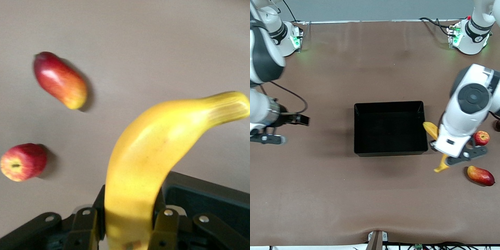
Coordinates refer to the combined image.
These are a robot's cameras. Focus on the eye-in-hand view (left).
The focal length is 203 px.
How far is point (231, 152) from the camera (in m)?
0.39
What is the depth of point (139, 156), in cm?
11.9
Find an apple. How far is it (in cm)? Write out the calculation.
Location: (22, 161)
Edge pixels: (18, 145), (30, 178)
Span in pixels = √((30 − 18)² + (178 − 145)²) = 35 px
True span ≈ 6.5 cm
Distance = focal length × true span / span in pixels = 203 × 6.5 / 35 = 37.7 cm
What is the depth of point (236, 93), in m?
0.12
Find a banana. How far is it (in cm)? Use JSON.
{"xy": [153, 151], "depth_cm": 11.8}
